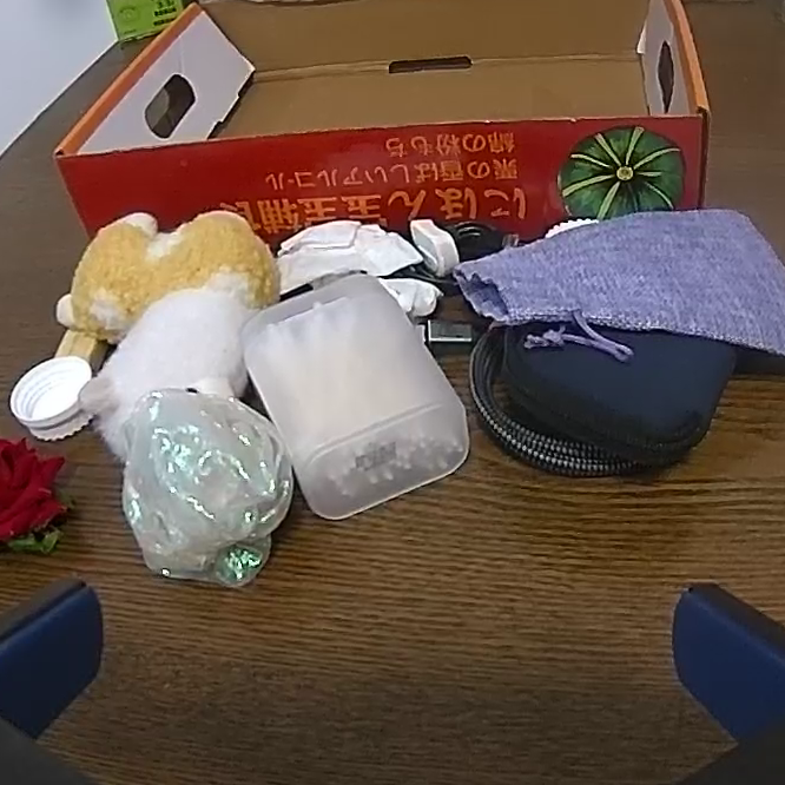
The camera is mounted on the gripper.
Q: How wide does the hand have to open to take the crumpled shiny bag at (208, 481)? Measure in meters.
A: 0.058
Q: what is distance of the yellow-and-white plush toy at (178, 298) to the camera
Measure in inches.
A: 13.9
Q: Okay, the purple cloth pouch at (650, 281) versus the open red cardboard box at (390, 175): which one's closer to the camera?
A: purple cloth pouch
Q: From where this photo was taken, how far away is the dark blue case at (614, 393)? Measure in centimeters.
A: 27.8
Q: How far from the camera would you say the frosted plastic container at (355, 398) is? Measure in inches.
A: 12.4
